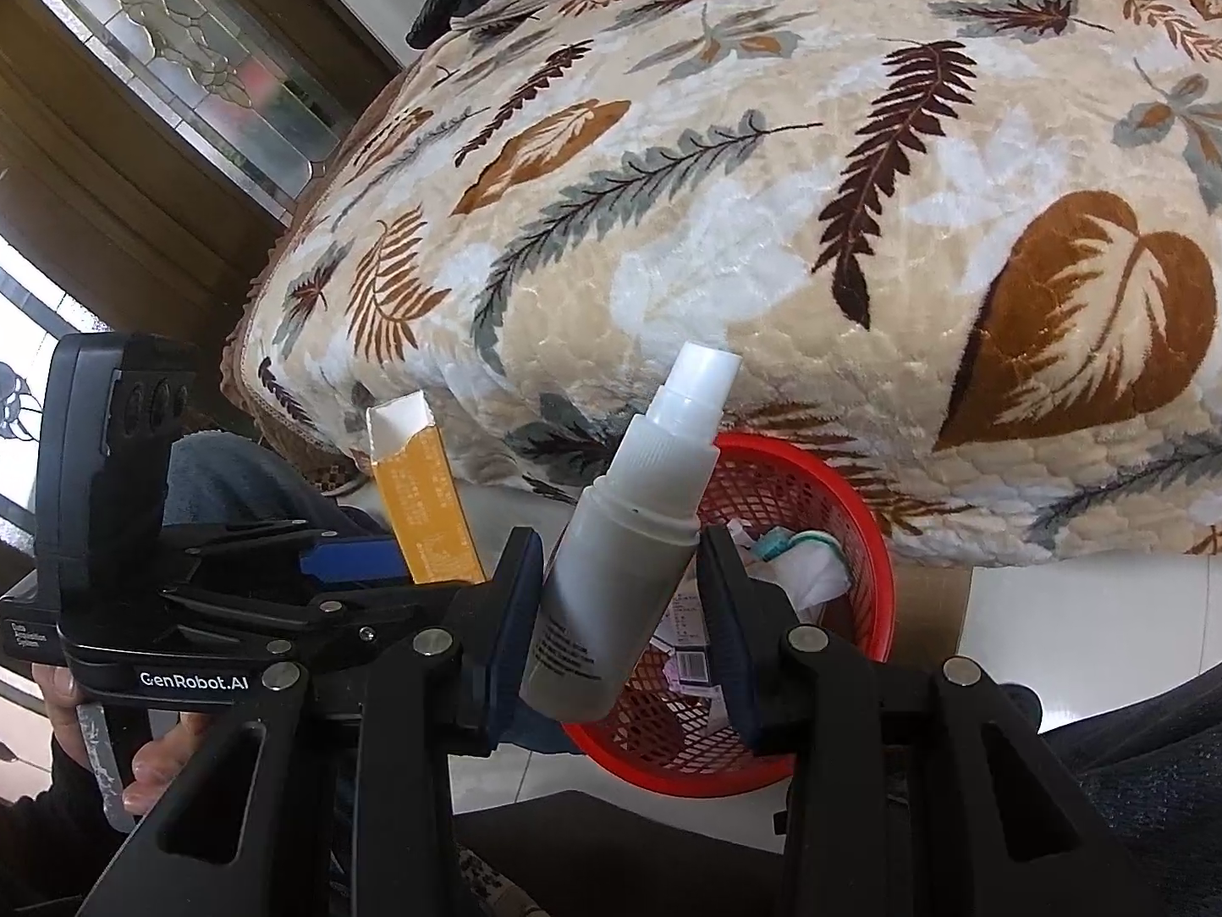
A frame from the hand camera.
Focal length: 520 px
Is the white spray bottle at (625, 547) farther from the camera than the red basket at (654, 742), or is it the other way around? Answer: red basket
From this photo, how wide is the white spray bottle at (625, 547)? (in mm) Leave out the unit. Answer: 28
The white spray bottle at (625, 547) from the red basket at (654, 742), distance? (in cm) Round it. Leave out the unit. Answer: 24
